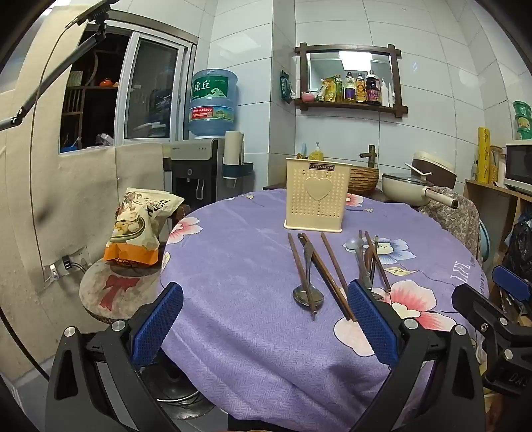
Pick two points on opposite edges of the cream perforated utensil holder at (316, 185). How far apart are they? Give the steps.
Physical size ≈ 12.8 cm
Edges: (286, 193), (345, 198)
Size in the image = √((345 − 286)² + (198 − 193)²) = 59 px
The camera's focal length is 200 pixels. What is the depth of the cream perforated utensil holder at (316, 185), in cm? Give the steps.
Distance from the camera = focal length × physical size ÷ size in the image = 200 × 12.8 ÷ 59 = 43.4 cm
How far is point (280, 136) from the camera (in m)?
1.147
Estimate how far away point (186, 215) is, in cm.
55.0
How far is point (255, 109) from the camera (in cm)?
102.1
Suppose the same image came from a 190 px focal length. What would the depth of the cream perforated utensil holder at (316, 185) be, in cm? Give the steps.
Distance from the camera = focal length × physical size ÷ size in the image = 190 × 12.8 ÷ 59 = 41.2 cm
